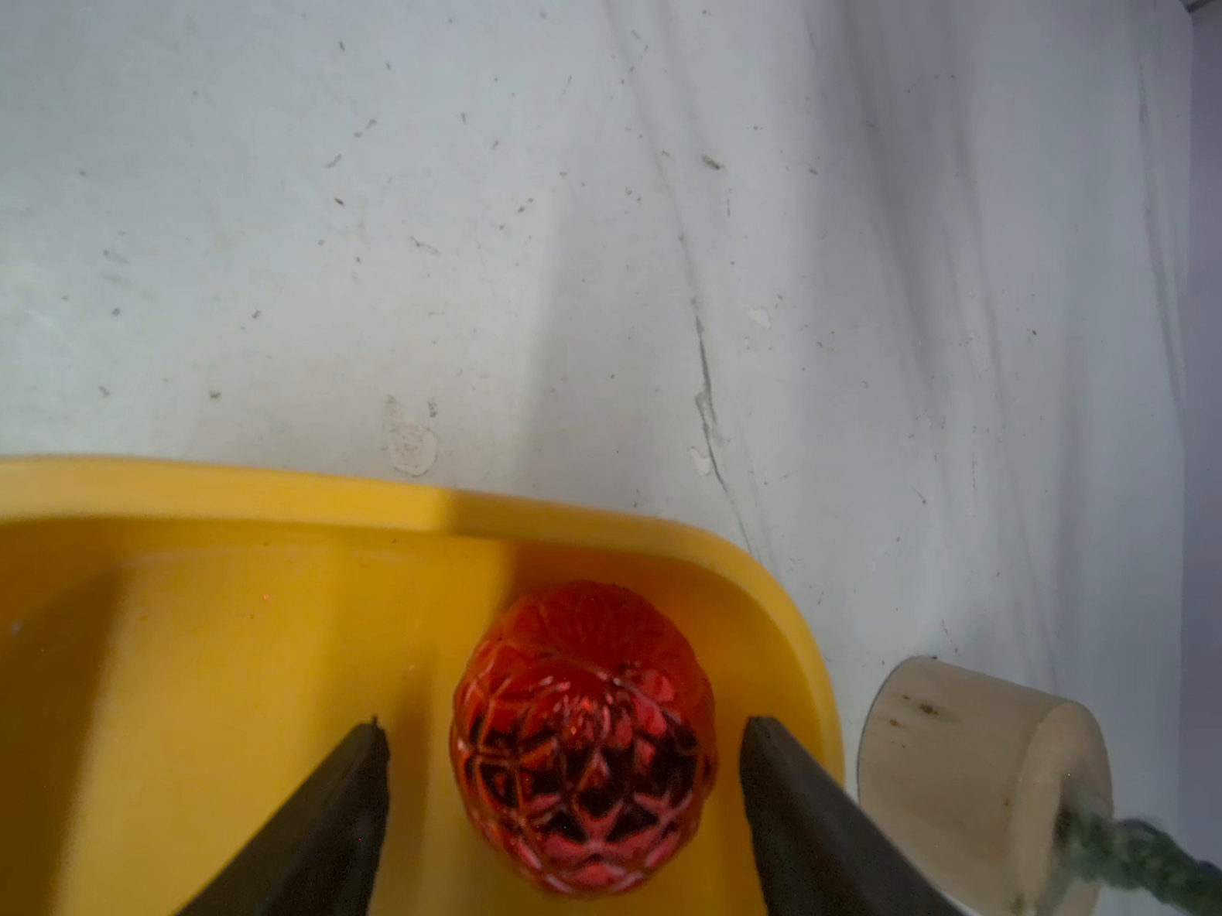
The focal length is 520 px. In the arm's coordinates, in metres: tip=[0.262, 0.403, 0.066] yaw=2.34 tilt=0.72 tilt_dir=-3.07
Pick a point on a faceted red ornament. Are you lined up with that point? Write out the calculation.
Faceted red ornament: at (582, 740)
Spot straight below the gripper: (560, 750)
Offset right in the picture ~ 0.004 m
Offset up in the picture ~ 0.001 m
Picture right, in the arm's axes = (cos(yaw), sin(yaw)) = (cos(2.34), sin(2.34)) = (-0.696, 0.718)
Picture up, in the arm's axes = (-sin(yaw), cos(yaw)) = (-0.718, -0.696)
Move = offset right * picture right + offset up * picture up = 0.004 * (-0.696, 0.718) + 0.001 * (-0.718, -0.696) = (-0.004, 0.002) m
New position = tip + move = (0.262, 0.403) + (-0.004, 0.002) = (0.258, 0.405) m
Length of the move = sqrt((-0.004)**2 + 0.002**2) = 0.004 m
Lined up (within 0.02 m)? 0.004 < 0.02, so yes
